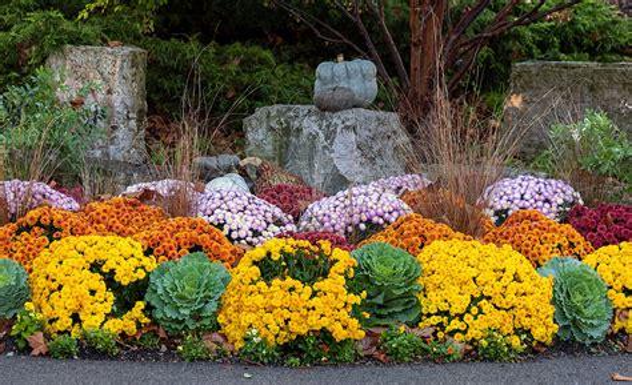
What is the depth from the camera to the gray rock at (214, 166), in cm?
883.6
